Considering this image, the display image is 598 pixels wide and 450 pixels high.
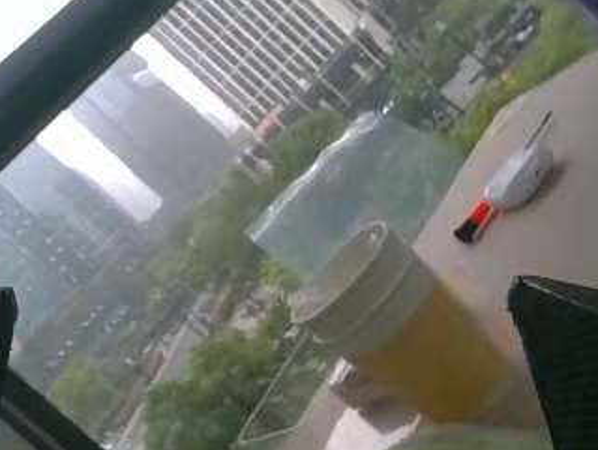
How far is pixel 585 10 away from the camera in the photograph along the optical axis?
379mm

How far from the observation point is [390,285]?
1.236ft

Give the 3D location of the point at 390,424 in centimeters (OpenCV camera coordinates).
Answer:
(5.1, 11.4, 43.1)

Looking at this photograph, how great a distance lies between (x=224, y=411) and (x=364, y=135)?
1.306 feet

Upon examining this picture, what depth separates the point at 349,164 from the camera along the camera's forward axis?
0.987 metres

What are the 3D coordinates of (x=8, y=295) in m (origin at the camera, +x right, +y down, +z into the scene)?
(-0.039, 0.010, 0.096)

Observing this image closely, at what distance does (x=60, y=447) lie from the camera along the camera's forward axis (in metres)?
0.612

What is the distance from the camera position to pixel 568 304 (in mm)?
94

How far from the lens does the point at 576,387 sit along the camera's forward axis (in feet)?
0.305

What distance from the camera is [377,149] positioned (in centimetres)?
99.5

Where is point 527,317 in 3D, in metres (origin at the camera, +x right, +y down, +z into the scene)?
(0.030, 0.013, 0.105)

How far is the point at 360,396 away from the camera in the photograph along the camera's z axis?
0.494 meters

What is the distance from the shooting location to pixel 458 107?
125.2cm
